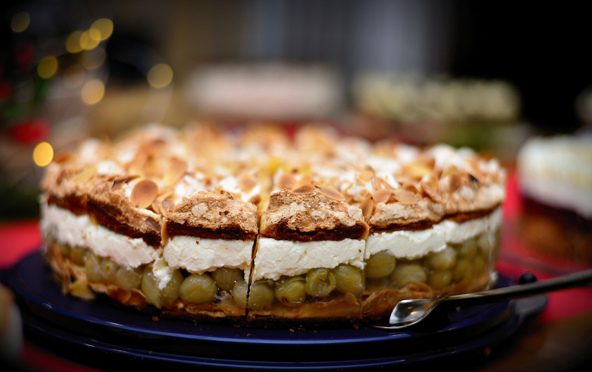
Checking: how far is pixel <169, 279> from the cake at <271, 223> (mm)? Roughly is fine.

Approximately 63 millimeters

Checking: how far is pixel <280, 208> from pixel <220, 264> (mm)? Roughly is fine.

Approximately 43 millimeters

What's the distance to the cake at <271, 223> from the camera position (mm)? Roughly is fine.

Approximately 406 millimeters

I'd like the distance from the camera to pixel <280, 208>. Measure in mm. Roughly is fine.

Approximately 412 millimeters

